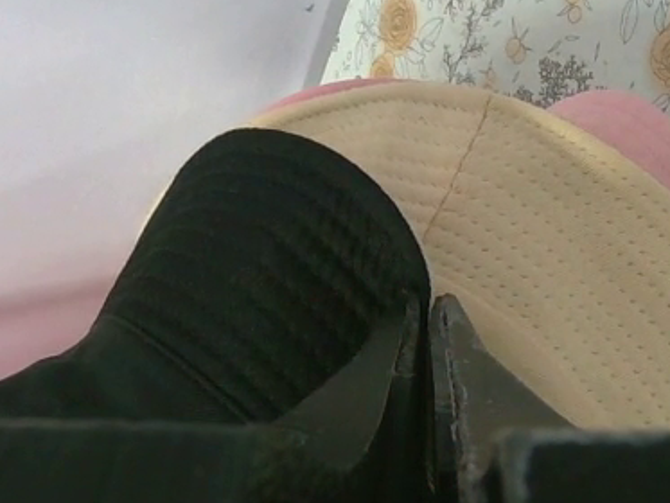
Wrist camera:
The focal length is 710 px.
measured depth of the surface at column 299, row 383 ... 0.15 metres
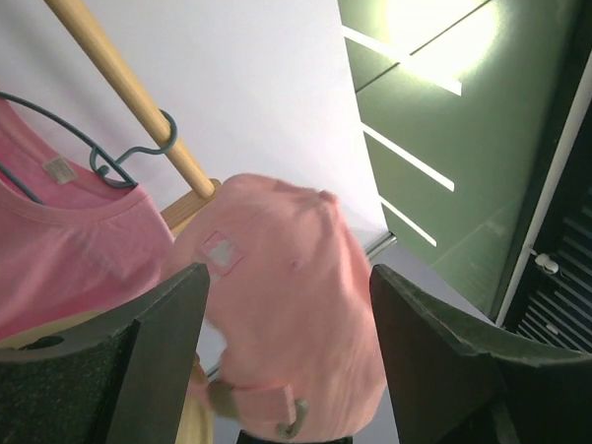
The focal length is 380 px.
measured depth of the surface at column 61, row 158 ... 0.44 metres
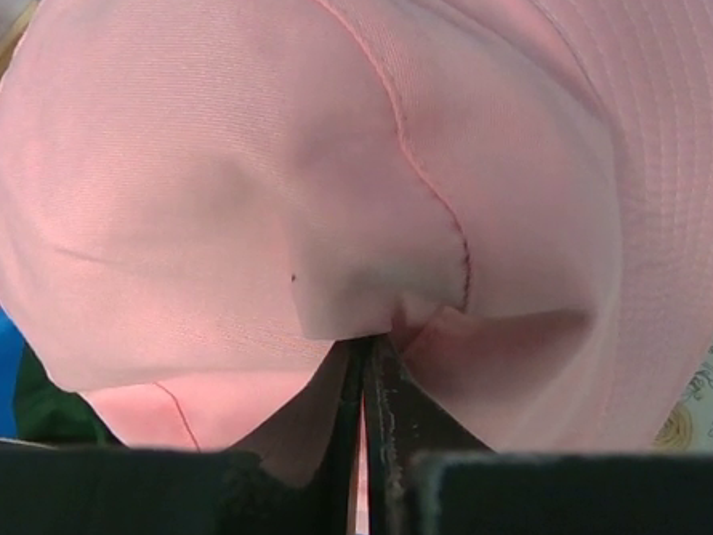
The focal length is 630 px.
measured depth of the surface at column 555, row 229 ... 0.15 metres
